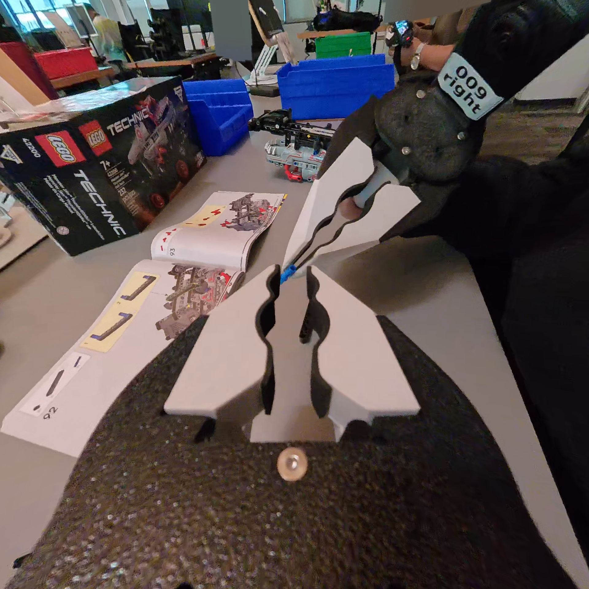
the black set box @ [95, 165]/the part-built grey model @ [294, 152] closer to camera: The black set box.
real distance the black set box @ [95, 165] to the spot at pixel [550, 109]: 440 cm.
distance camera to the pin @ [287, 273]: 17 cm.
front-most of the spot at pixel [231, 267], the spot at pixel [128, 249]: The spot at pixel [231, 267].
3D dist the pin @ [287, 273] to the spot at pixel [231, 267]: 14 cm.
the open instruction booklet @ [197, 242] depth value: 30 cm.
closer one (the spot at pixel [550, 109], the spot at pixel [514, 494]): The spot at pixel [514, 494].
